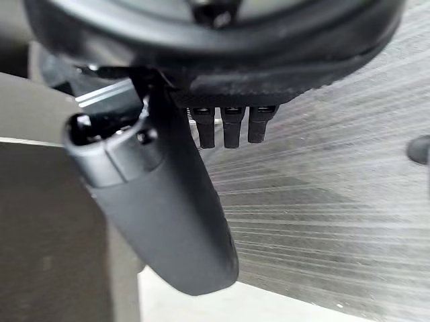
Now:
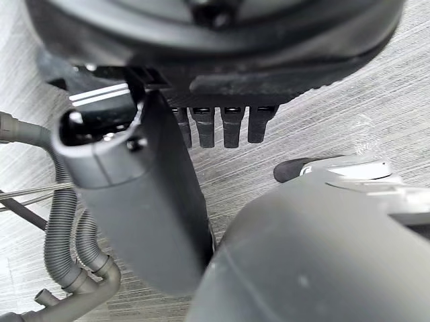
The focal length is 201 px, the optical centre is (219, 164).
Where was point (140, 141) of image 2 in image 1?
moved
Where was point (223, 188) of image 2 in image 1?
[327, 158]
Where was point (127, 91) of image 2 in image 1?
moved
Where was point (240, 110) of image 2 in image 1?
on the gripper
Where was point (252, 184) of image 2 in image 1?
[371, 158]
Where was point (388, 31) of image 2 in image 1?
on the gripper
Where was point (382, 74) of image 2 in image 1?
out of view
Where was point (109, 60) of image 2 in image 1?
on the gripper
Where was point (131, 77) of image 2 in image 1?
on the gripper
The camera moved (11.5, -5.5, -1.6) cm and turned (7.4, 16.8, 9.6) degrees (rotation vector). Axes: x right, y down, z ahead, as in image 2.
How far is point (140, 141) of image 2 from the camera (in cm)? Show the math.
In image 1: it moved, so can't triangulate
Depth by eye ≈ 4.6 cm
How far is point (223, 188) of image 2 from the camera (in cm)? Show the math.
In image 1: (327, 158)
Lens distortion: small
Corrected for the turn = (327, 158) rotated by (-7.4, -16.8, -9.6) degrees = (260, 172)
Disparity in x = 260 - 223 = 37 px
Pixels from centre = 260 - 219 = 41 px
Depth = (focal length · move right - pixels from centre · move ahead) / disparity = (201 · 11.5 - 41 · (-1.6)) / 37 = (2311.5 - (-65.6)) / 37 = 2377.1 / 37 = 64.2 cm
